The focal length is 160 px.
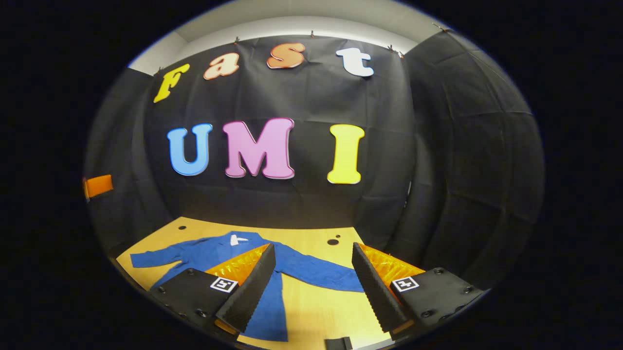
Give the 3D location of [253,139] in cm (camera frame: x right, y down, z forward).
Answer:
(-27.0, -20.5, 65.2)

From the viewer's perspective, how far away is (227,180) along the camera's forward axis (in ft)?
2.282

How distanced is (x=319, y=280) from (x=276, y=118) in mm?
742

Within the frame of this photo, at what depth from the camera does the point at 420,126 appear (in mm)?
662

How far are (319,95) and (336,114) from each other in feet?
0.446

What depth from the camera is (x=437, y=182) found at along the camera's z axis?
595mm

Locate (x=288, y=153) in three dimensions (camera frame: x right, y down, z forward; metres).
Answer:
(-0.109, -0.130, 0.683)

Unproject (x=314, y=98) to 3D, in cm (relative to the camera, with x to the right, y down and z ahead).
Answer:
(0.7, -42.4, 63.4)

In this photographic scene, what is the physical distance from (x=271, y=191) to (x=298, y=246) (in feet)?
1.043

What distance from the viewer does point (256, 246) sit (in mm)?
576

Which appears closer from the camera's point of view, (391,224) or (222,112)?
(222,112)

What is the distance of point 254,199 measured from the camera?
0.731m

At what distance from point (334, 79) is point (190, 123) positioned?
805 mm

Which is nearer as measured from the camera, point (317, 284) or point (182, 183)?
point (317, 284)

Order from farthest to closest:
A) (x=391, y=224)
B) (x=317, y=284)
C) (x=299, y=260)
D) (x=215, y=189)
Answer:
(x=391, y=224), (x=215, y=189), (x=299, y=260), (x=317, y=284)

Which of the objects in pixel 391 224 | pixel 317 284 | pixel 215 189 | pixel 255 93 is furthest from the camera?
pixel 391 224

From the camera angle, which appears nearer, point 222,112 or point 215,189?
point 222,112

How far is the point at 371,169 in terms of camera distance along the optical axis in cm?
73.5

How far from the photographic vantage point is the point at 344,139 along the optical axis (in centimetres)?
69.1

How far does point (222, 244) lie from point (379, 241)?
2.940 ft

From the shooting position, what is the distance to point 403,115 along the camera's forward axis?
67.7 cm

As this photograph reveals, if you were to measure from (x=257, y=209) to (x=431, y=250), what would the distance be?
95.6 cm

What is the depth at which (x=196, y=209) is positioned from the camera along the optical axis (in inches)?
28.37
